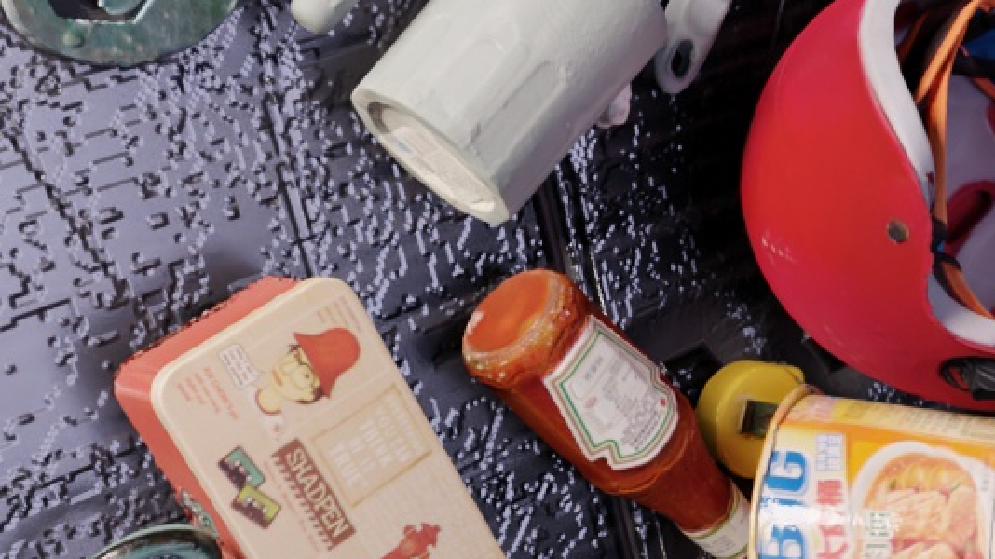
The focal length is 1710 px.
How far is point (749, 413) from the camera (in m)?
0.820
